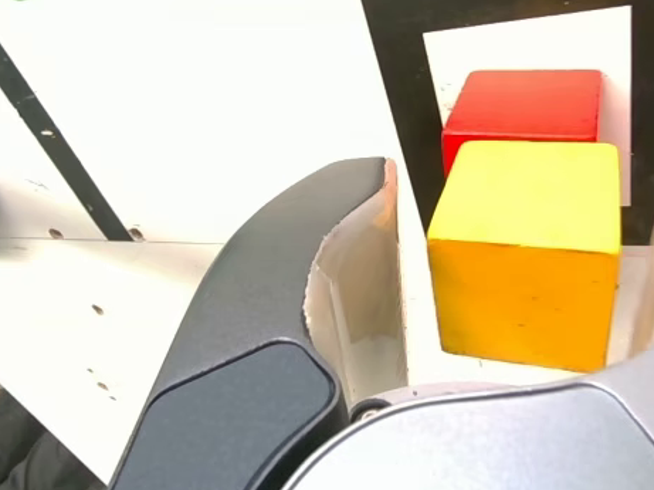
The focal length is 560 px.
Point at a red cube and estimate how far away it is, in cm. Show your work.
Location: (525, 104)
Edge pixels: (442, 127), (603, 91)
Size in pixels = √((603 − 442)² + (127 − 91)²) = 165 px
Actual size ≈ 4.7 cm
Distance from the camera = focal length × actual size ÷ size in pixels = 560 × 4.7 ÷ 165 = 16.0 cm
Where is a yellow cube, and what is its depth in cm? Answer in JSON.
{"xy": [525, 249], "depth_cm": 10.6}
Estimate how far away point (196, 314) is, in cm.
8.0
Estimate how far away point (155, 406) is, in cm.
6.8
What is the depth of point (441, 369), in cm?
28.7
